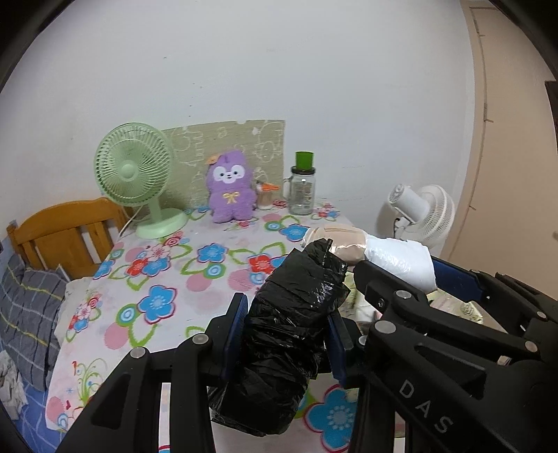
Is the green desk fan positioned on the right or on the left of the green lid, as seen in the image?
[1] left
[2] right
1
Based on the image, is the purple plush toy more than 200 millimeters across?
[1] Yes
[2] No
2
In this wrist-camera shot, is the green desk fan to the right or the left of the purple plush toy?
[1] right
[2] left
2
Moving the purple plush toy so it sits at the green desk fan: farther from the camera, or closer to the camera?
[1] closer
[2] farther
1
